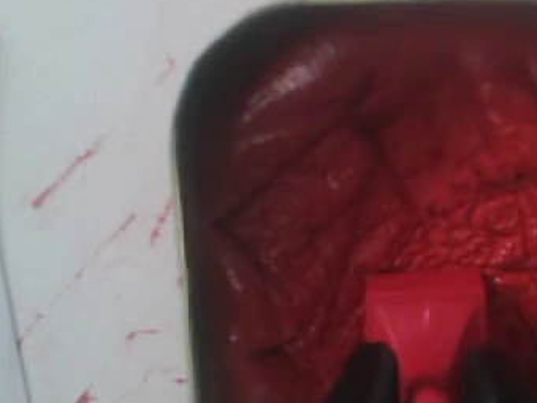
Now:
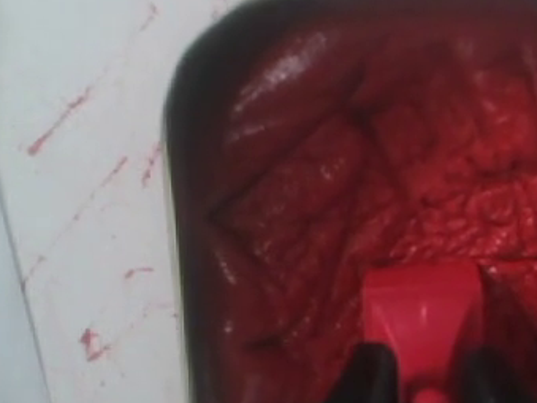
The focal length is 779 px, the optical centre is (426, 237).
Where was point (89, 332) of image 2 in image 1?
[86, 395]
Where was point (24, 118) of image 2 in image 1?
[29, 170]
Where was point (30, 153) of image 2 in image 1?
[34, 206]
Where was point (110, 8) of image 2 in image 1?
[125, 60]
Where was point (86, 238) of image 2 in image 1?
[88, 297]
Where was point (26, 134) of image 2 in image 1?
[30, 186]
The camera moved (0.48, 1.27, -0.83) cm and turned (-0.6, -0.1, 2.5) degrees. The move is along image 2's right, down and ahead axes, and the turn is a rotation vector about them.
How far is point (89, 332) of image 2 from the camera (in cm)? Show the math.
In image 1: (86, 395)
Lens distortion: small
With the camera's turn undone = (86, 395) rotated by (0.6, 0.1, -2.5) degrees = (95, 401)
Shift in y = 401 − 332 = 69 px
Pixels from centre = 401 − 237 = 164 px
Depth = (focal length × move down − pixels from centre × move ahead) ÷ shift = (779 × 1.27 − 164 × (-0.83)) ÷ 69 = (989.33 − (-136.12)) ÷ 69 = 1125.45 ÷ 69 = 16.3 cm
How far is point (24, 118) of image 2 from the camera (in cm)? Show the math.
In image 1: (29, 170)
Lens distortion: small
With the camera's turn undone = (29, 170) rotated by (0.6, 0.1, -2.5) degrees = (28, 179)
Shift in y = 179 − 118 = 61 px
Pixels from centre = 179 − 237 = -58 px
Depth = (focal length × move down − pixels from centre × move ahead) ÷ shift = (779 × 1.27 − (-58) × (-0.83)) ÷ 61 = (989.33 − 48.14) ÷ 61 = 941.19 ÷ 61 = 15.4 cm
